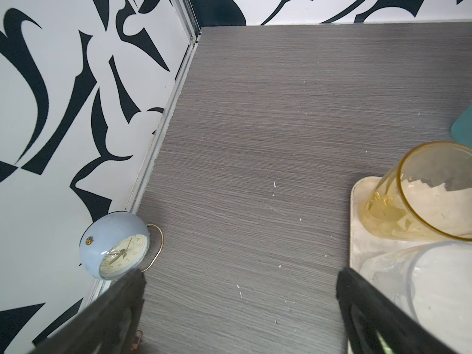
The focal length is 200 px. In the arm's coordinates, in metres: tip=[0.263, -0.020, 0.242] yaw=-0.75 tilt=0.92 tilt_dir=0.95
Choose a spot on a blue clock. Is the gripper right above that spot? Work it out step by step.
Blue clock: pixel (114, 245)
Spot straight below the gripper: (260, 274)
Error right in the picture ≈ -0.188 m
Error up in the picture ≈ 0.032 m
Picture right, in the arm's axes = (cos(yaw), sin(yaw)) = (cos(-0.75), sin(-0.75)) = (0.732, -0.682)
Picture up, in the arm's axes = (-sin(yaw), cos(yaw)) = (0.682, 0.732)
Move = error right * picture right + error up * picture up = -0.188 * (0.732, -0.682) + 0.032 * (0.682, 0.732) = (-0.116, 0.152) m
Target = tip + move = (0.263, -0.020) + (-0.116, 0.152) = (0.147, 0.132) m
Distance to move = sqrt((-0.116)^2 + 0.152^2) = 0.191 m
Lined up (within 0.02 m)? 0.191 >= 0.02, so no
